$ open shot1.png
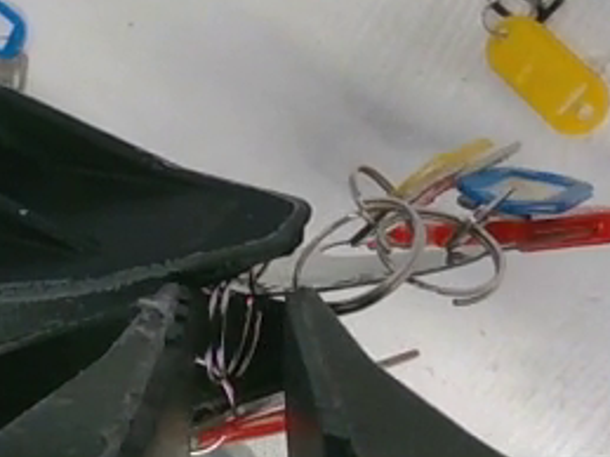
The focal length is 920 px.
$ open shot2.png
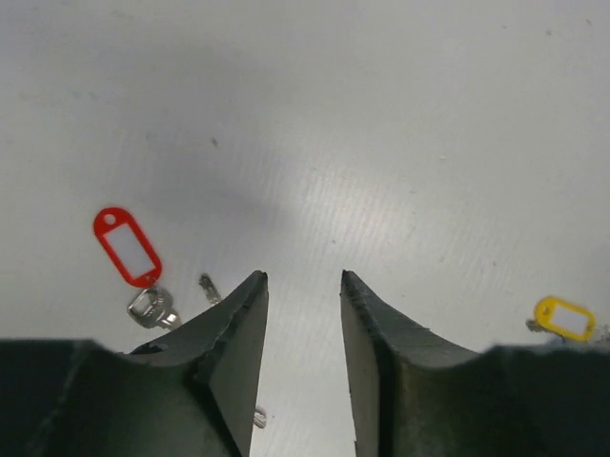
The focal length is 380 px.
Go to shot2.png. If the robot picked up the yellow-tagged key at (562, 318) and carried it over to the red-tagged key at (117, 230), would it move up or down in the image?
up
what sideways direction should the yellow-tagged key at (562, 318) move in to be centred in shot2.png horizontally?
left
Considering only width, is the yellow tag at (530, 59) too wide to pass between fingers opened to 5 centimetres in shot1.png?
no
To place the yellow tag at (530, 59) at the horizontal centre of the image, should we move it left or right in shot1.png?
left
